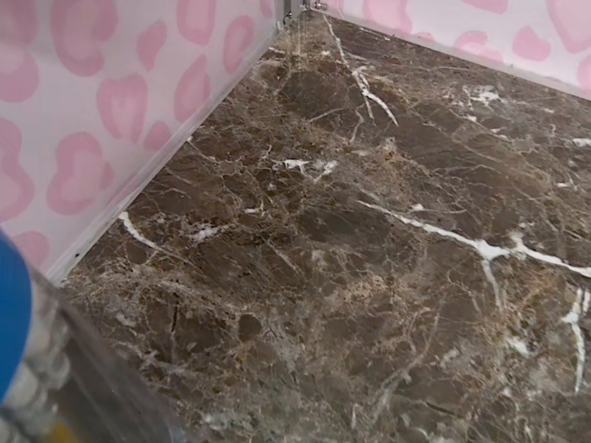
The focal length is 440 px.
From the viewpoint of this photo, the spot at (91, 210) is 14.9 in away.
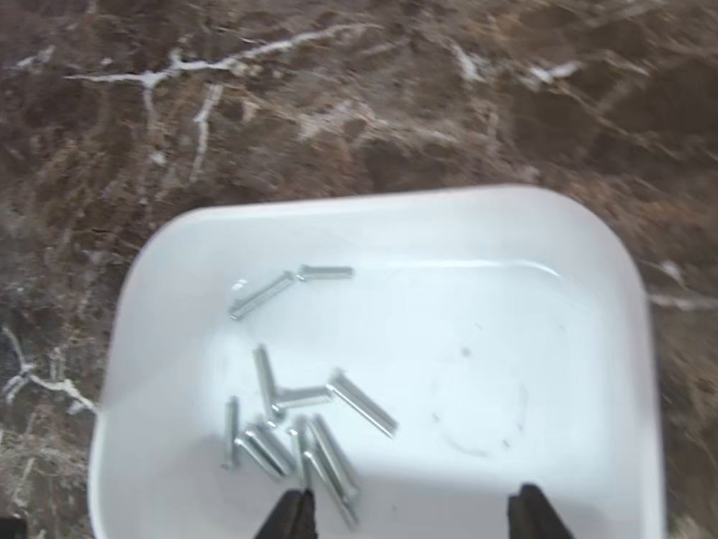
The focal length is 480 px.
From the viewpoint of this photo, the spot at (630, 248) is 9.0 in away.
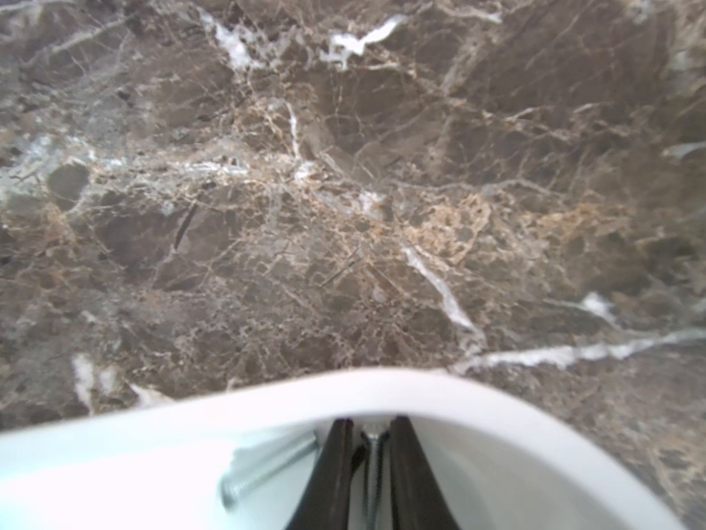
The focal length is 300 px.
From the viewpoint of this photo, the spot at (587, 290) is 3.8 in away.
